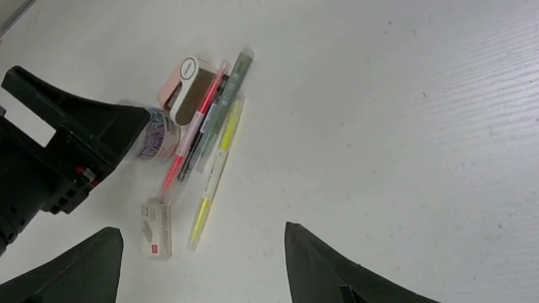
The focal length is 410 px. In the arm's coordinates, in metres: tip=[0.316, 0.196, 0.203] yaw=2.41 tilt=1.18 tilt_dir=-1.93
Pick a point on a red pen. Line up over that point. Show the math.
Red pen: pixel (184, 147)
Spot straight below the gripper: (383, 239)
Gap right in the image ≈ -0.180 m
Gap up in the image ≈ 0.094 m
Image right, in the arm's axes = (cos(yaw), sin(yaw)) = (cos(2.41), sin(2.41)) = (-0.744, 0.668)
Image up, in the arm's axes = (-sin(yaw), cos(yaw)) = (-0.668, -0.744)
Move = gap right × image right + gap up × image up = -0.180 × (-0.744, 0.668) + 0.094 × (-0.668, -0.744) = (0.071, -0.190) m
New position = tip + move = (0.316, 0.196) + (0.071, -0.190) = (0.387, 0.006) m
Distance to move = √(0.071² + (-0.190)²) = 0.203 m
Lined up to begin with (within 0.02 m)? 0.203 ≥ 0.02, so no
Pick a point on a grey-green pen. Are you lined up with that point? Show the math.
Grey-green pen: pixel (243, 60)
Spot straight below the gripper: (383, 239)
Gap right in the image ≈ -0.103 m
Gap up in the image ≈ 0.159 m
Image right, in the arm's axes = (cos(yaw), sin(yaw)) = (cos(2.41), sin(2.41)) = (-0.744, 0.668)
Image up, in the arm's axes = (-sin(yaw), cos(yaw)) = (-0.668, -0.744)
Move = gap right × image right + gap up × image up = -0.103 × (-0.744, 0.668) + 0.159 × (-0.668, -0.744) = (-0.030, -0.187) m
New position = tip + move = (0.316, 0.196) + (-0.030, -0.187) = (0.286, 0.009) m
Distance to move = √((-0.030)² + (-0.187)²) = 0.189 m
Lined up (within 0.02 m)? 0.189 ≥ 0.02, so no
